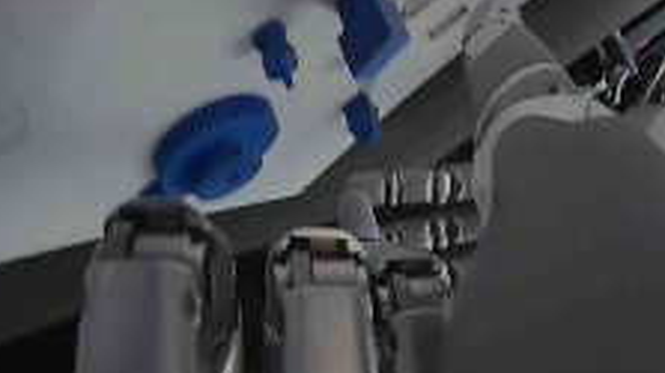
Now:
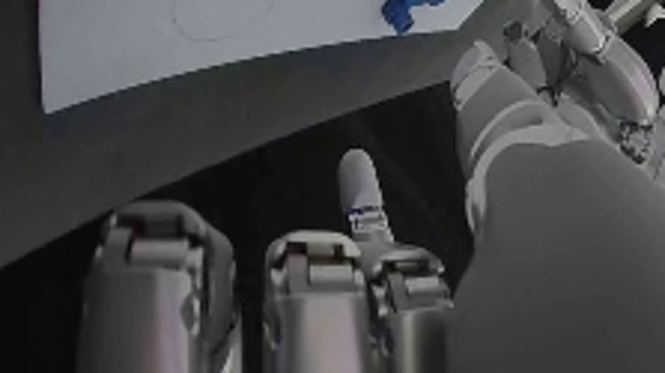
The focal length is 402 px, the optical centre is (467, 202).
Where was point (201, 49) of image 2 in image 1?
out of view
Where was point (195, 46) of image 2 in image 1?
out of view
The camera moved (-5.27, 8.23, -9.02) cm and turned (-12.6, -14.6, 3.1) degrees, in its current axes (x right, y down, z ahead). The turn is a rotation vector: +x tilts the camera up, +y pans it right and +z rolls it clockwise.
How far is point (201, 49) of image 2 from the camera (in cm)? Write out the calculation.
Match in image 1: out of view, so can't triangulate
Depth by eye ≈ 17.8 cm
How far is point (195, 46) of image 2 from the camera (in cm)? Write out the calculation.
Match in image 1: out of view, so can't triangulate
Depth by eye ≈ 17.3 cm
